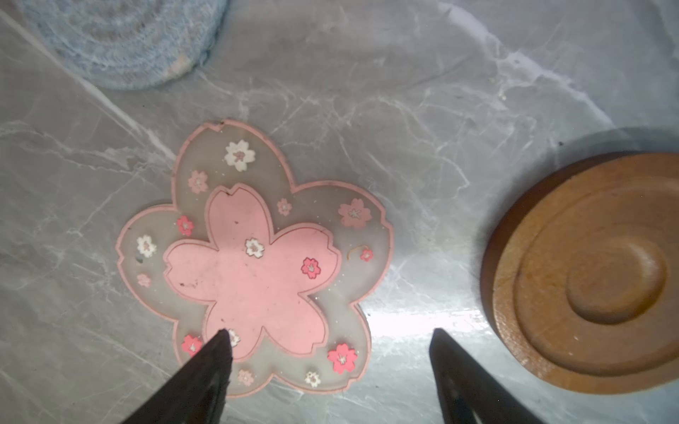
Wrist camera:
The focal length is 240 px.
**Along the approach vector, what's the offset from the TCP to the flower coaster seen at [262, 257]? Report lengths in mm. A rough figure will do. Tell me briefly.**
Around 45 mm forward.

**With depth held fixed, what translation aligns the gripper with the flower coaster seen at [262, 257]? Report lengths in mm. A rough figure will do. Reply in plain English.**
Needs 36 mm left and 7 mm up to point at the flower coaster seen at [262, 257].

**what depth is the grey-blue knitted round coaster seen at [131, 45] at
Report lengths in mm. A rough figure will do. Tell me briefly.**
That's 109 mm.

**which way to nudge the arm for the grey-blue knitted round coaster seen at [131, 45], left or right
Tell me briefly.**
Going by the photo, left.

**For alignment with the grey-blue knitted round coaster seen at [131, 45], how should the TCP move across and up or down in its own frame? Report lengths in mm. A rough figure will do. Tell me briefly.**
The gripper should go 90 mm left and 101 mm up.

